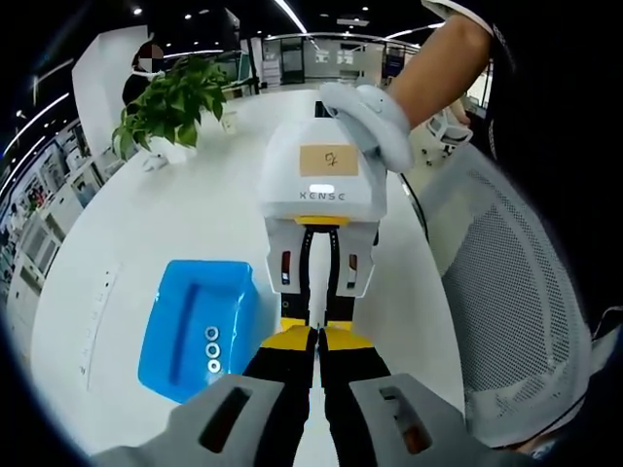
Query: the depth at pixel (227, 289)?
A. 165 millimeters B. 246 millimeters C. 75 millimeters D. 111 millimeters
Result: B
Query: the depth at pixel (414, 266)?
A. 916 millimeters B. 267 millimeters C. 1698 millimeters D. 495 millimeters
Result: B
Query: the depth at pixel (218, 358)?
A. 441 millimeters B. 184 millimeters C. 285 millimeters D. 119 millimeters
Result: B
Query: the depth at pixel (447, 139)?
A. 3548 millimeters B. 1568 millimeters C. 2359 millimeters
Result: B
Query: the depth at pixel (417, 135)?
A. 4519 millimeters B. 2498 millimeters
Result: B
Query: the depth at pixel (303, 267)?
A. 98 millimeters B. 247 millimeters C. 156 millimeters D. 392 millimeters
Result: C
